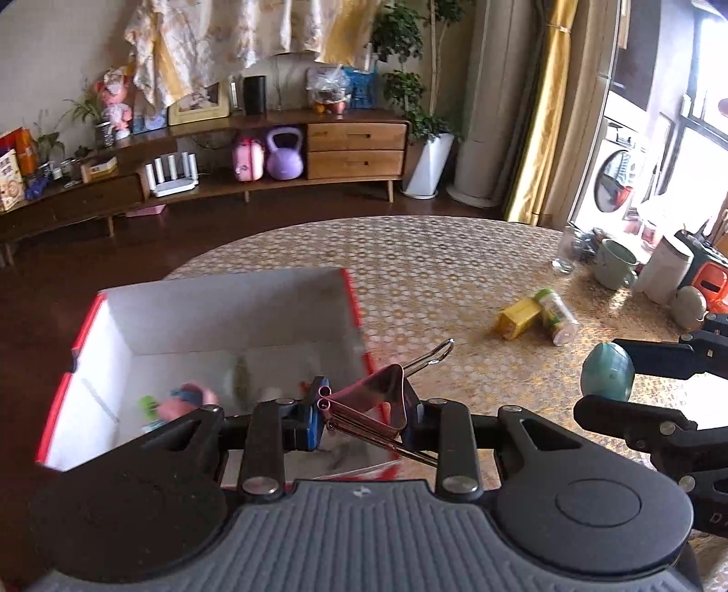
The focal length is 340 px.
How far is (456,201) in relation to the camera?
195.3 cm

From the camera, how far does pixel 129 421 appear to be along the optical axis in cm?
29.7

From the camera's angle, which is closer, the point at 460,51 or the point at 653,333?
the point at 653,333

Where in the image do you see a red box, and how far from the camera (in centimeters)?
(218, 318), 35.7 centimeters

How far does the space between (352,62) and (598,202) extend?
5.530 feet

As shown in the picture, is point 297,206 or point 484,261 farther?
point 297,206

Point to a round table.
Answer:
[432, 273]

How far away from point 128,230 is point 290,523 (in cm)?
199.6

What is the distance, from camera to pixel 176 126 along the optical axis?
1432 millimetres

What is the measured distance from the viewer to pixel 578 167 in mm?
1514

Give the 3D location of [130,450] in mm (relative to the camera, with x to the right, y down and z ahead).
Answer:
(-56, 36, 63)

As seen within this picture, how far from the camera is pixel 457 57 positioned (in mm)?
1492

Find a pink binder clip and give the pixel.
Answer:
(373,405)

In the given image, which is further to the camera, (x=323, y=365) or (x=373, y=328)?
(x=373, y=328)

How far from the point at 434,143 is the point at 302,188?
79.7cm

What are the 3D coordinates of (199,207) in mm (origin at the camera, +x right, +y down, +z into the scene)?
(-907, -537, 1706)

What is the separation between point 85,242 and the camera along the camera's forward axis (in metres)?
1.429

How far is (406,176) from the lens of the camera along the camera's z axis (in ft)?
6.009

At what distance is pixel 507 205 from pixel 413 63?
0.950 meters

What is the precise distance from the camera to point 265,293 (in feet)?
1.145
